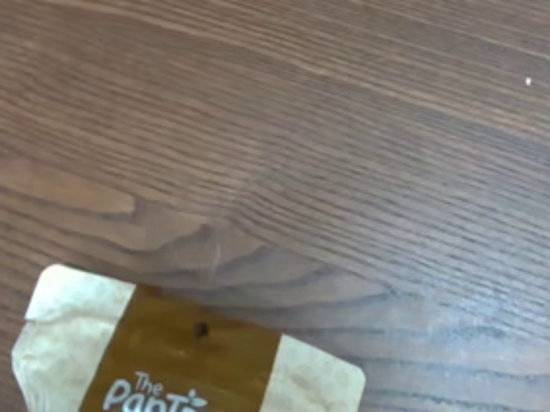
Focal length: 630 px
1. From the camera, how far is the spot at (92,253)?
It's 0.309 metres away.
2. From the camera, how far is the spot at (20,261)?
It's 0.311 metres away.
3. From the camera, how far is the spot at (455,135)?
It's 0.309 metres away.
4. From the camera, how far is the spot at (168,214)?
It's 0.311 metres away.
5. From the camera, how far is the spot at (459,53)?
It's 0.318 metres away.
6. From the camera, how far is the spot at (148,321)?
It's 0.270 metres away.
